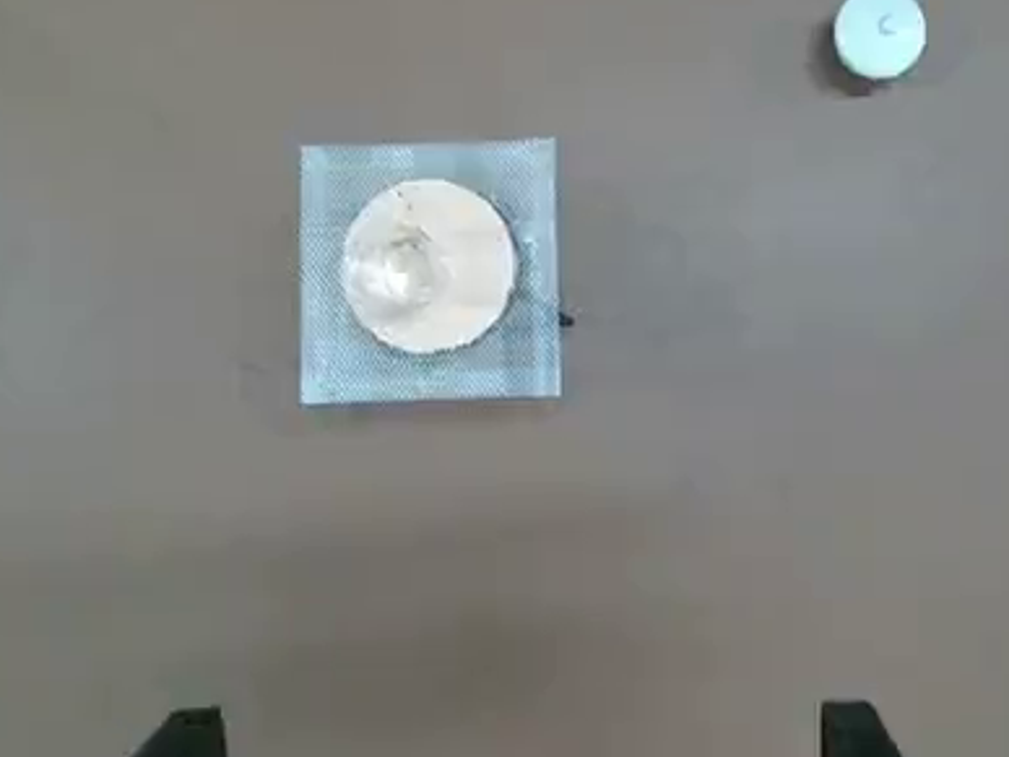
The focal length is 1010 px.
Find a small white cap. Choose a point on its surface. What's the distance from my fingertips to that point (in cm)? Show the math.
Where the fingertips would meet: at (533, 711), depth ≈ 15.6 cm
Small white cap: at (882, 22), depth ≈ 57.8 cm
Ahead = object depth - fingertip depth = 57.8 - 15.6 = 42.2 cm
Right of the fingertips ≈ 17.8 cm
Down from the fingertips ≈ -24.8 cm
Straight-line distance = √(ahead² + right² + down²) = √(42.2² + 17.8² + (-24.8)²) = 52.1 cm
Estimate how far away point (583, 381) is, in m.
0.616
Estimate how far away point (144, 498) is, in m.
0.623
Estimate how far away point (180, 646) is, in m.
0.622
